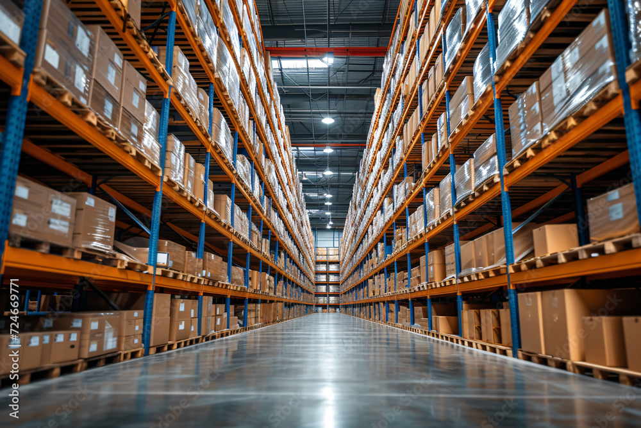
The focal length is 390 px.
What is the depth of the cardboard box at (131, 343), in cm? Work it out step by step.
Edge pixels: (118, 344), (141, 340)
Real size ≈ 24.3 cm
Apparent size = √((141 − 118)² + (344 − 340)²) = 23 px
Distance = focal length × real size ÷ apparent size = 390 × 24.3 ÷ 23 = 412.0 cm
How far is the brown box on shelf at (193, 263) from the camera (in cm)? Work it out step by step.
Edge pixels: (193, 251), (193, 275)
Real size ≈ 33.8 cm
Apparent size = 275 − 251 = 24 px
Distance = focal length × real size ÷ apparent size = 390 × 33.8 ÷ 24 = 549.2 cm
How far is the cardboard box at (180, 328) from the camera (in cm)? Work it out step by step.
Edge pixels: (178, 320), (178, 340)
Real size ≈ 26.3 cm
Apparent size = 340 − 320 = 20 px
Distance = focal length × real size ÷ apparent size = 390 × 26.3 ÷ 20 = 512.9 cm
